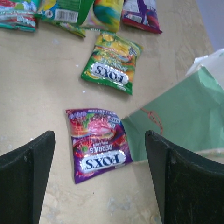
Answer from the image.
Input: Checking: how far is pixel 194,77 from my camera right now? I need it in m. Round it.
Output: 0.23
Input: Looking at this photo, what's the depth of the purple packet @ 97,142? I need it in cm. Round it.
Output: 39
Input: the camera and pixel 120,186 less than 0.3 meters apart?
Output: No
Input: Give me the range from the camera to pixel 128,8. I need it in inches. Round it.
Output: 21
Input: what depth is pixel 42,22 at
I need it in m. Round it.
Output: 0.47
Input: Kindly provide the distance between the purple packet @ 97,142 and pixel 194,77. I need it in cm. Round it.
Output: 24
